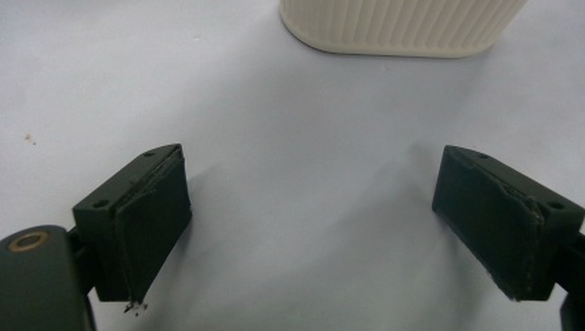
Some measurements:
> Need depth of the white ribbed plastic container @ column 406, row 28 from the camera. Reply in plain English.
Measured from the camera, the white ribbed plastic container @ column 406, row 28 is 11.6 cm away.
